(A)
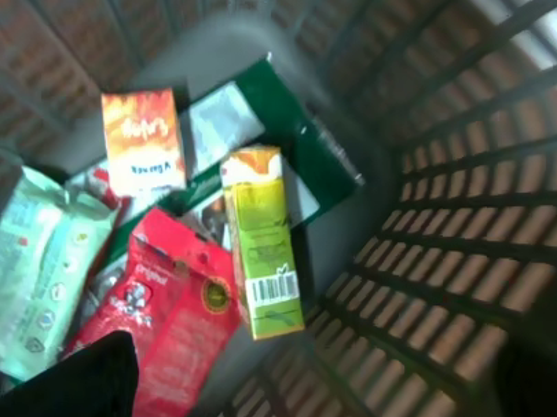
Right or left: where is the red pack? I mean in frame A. left
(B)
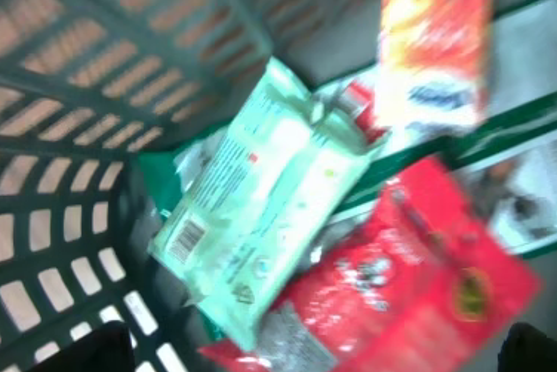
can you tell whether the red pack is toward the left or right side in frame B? right
